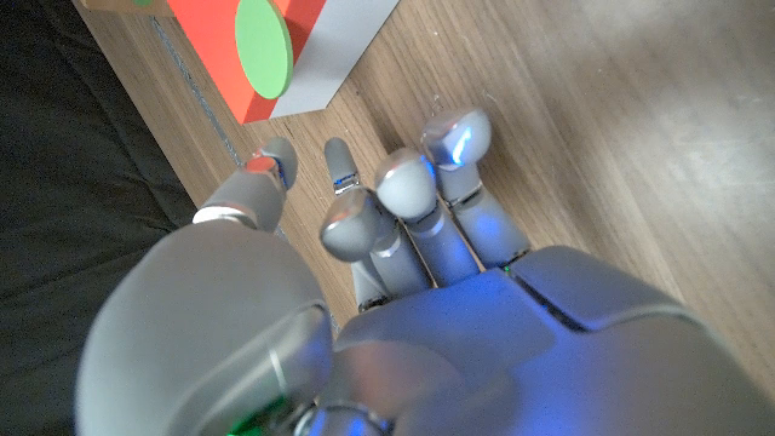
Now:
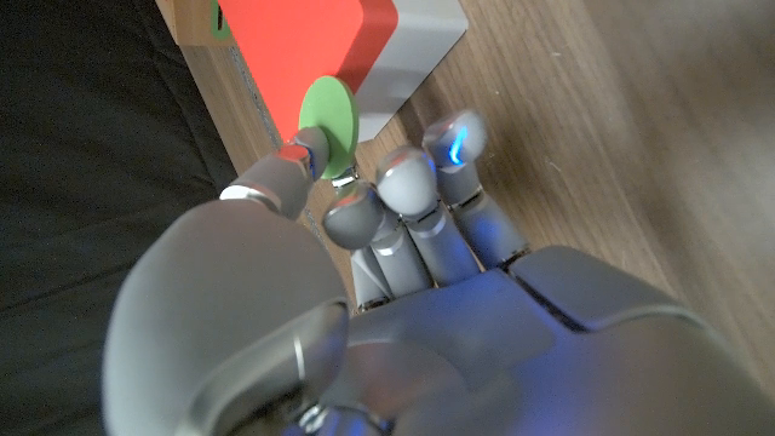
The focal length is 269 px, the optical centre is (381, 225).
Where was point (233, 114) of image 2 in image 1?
[163, 101]
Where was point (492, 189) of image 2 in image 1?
hidden
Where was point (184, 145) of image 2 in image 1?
[106, 141]
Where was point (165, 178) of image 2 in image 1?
[84, 179]
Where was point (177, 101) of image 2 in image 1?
[92, 91]
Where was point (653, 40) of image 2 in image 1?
out of view
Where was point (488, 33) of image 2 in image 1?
out of view
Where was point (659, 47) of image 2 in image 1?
out of view
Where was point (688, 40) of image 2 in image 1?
out of view
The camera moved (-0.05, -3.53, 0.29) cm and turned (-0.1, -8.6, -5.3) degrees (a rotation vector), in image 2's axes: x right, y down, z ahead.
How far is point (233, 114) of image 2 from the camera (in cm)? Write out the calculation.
Match in image 1: (163, 101)
Lens distortion: small, but non-square pixels can throw off triangulation
Estimated depth ~ 50.9 cm
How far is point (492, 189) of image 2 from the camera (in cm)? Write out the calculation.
Match in image 1: hidden, so can't triangulate
Estimated depth ~ 17.8 cm
